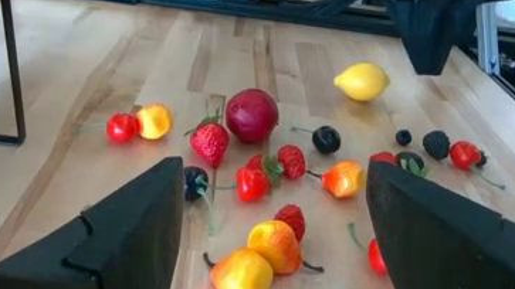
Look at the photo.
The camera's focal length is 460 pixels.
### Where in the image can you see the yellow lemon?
(362,82)

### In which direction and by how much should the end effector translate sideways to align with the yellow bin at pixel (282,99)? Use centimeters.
Not in frame

